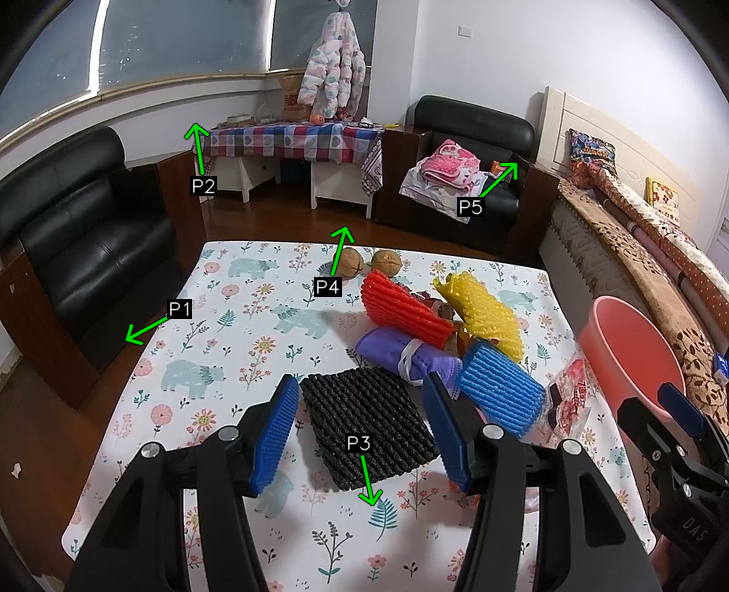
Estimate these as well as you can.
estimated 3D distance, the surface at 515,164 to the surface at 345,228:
106 cm
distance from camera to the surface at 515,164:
127 cm
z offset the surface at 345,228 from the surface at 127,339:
76 cm
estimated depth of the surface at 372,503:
16 cm
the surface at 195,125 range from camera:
136 cm
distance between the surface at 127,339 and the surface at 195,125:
154 cm
